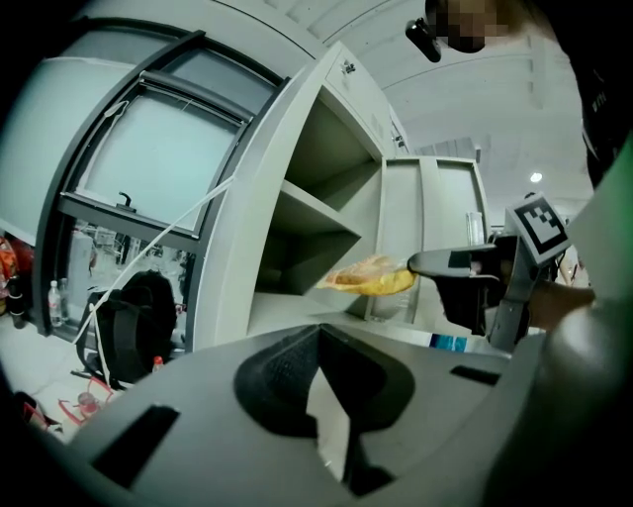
pixel [244, 301] vs pixel [303, 292] closest	pixel [244, 301]
pixel [243, 284] distance from viewpoint (cm)	13.0
Distance (pixel [244, 301], pixel [243, 284]) (cm)	1.7
far object pixel [278, 241] vs pixel [385, 188]	pixel [278, 241]
